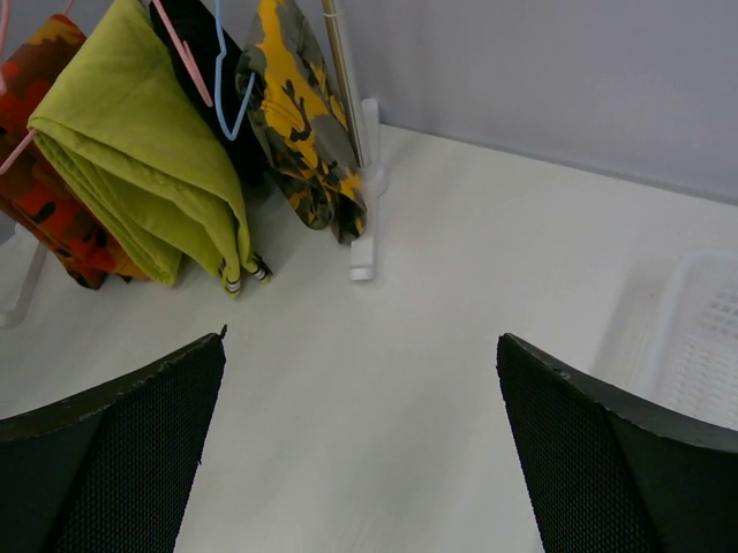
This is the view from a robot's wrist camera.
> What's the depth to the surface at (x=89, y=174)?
about 17.4 in
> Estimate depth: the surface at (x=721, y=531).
about 2.3 in
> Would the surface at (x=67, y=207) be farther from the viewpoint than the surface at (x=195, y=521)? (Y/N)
Y
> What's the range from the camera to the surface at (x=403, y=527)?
about 16.3 in
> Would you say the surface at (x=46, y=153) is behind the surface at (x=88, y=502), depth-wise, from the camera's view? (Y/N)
Y
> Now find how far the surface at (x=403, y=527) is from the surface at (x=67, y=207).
about 19.7 in
